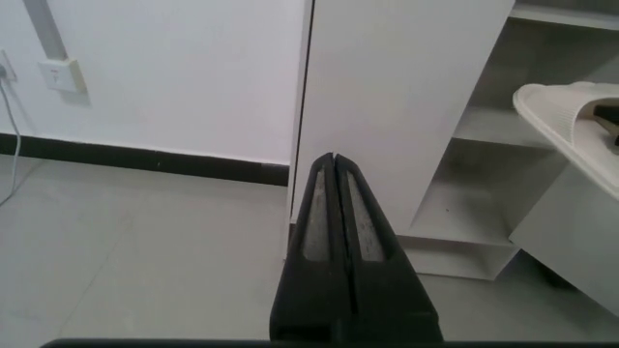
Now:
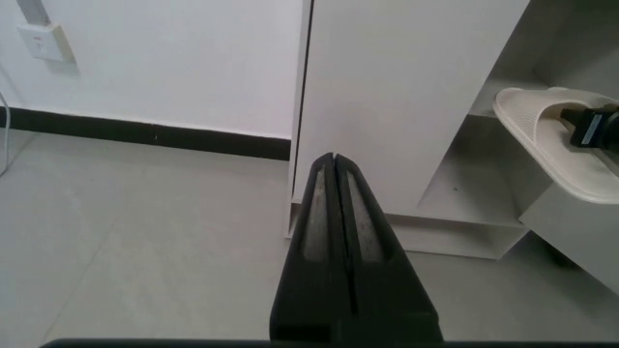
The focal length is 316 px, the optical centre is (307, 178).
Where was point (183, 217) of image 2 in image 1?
[183, 240]
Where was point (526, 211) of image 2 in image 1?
[516, 229]
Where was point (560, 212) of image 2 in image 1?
[546, 229]
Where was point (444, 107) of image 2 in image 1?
[431, 130]
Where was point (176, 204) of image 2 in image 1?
[177, 227]
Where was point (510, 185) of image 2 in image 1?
[498, 205]
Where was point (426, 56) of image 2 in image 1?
[412, 84]
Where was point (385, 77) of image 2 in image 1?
[376, 103]
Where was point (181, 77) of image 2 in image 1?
[186, 107]
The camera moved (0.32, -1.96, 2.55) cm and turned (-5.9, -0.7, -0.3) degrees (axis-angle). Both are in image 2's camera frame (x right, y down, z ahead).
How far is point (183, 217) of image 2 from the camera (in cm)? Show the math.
Match in image 1: (183, 240)
Lens distortion: small
With the camera's turn undone = (183, 240) rotated by (5.9, 0.7, 0.3) degrees = (189, 206)
Shift in y = 206 - 217 = -11 px
Pixels from centre = 206 - 178 = 28 px
Depth = (focal length * move down - pixels from centre * move ahead) / shift = (316 * (-1.96) - 28 * 2.55) / (-11) = (-619.36 - 71.4) / (-11) = -690.76 / (-11) = 62.8 cm
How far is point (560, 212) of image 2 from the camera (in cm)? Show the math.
Match in image 1: (546, 229)
Lens distortion: small
With the camera's turn undone = (546, 229) rotated by (5.9, 0.7, 0.3) degrees = (549, 198)
Shift in y = 198 - 212 = -14 px
Pixels from centre = 198 - 178 = 20 px
Depth = (focal length * move down - pixels from centre * move ahead) / shift = (316 * (-1.96) - 20 * 2.55) / (-14) = (-619.36 - 51) / (-14) = -670.36 / (-14) = 47.9 cm
